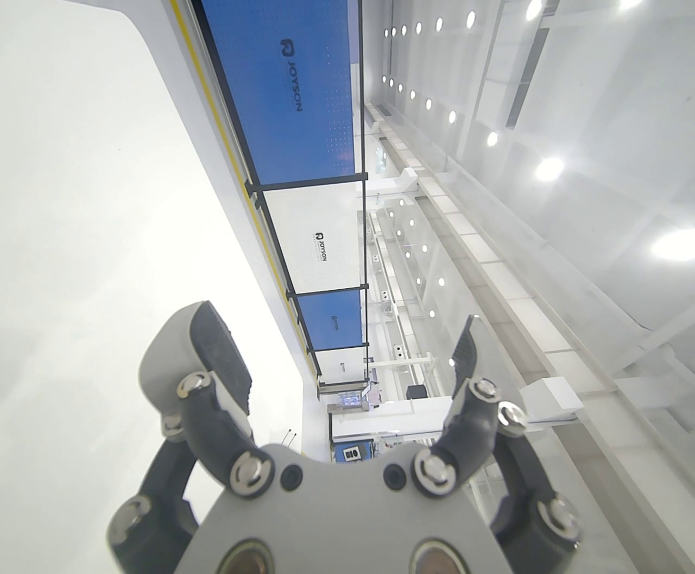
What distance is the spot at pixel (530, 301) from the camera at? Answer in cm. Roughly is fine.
About 324 centimeters.
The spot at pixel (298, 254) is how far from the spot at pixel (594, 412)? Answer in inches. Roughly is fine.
About 130 inches.
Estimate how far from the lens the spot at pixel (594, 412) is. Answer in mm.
About 2381 millimeters.
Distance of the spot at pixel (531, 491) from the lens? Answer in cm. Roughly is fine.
About 7 centimeters.
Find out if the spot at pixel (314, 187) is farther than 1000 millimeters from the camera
Yes.
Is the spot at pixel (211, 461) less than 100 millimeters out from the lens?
Yes.
